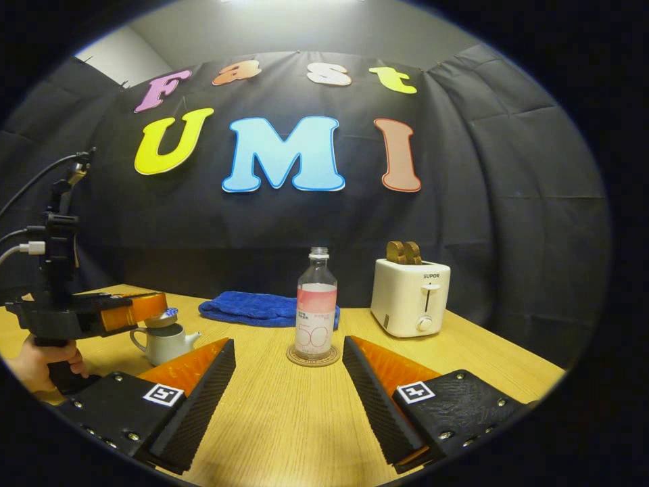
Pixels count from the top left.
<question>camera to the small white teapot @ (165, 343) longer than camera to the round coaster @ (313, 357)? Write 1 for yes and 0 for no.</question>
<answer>0</answer>
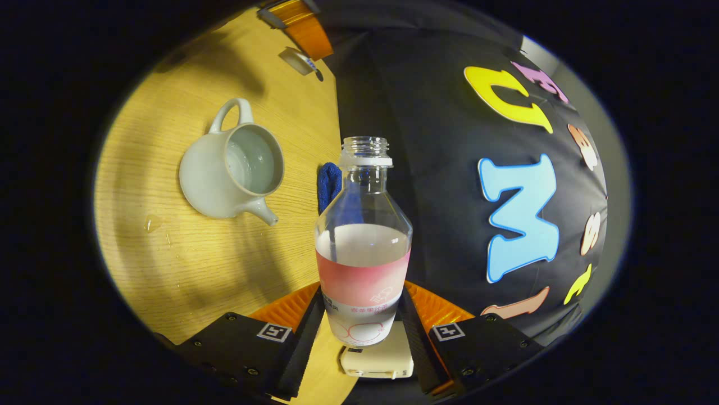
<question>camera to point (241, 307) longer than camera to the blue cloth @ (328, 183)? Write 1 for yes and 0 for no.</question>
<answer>0</answer>
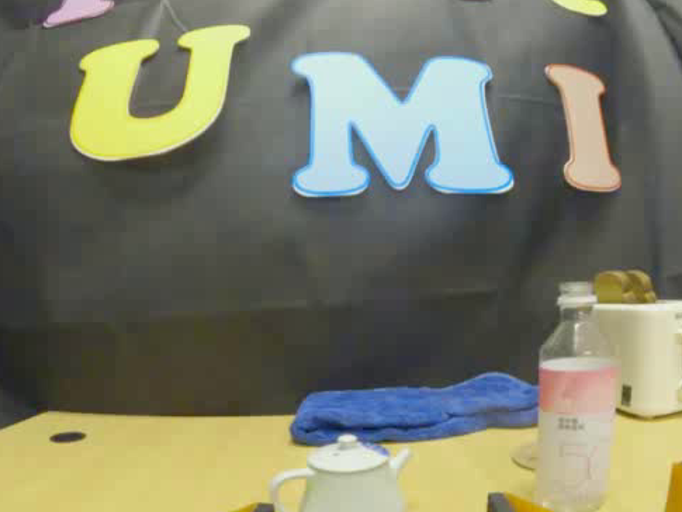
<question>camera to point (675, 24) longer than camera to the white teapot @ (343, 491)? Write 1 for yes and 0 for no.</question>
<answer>1</answer>
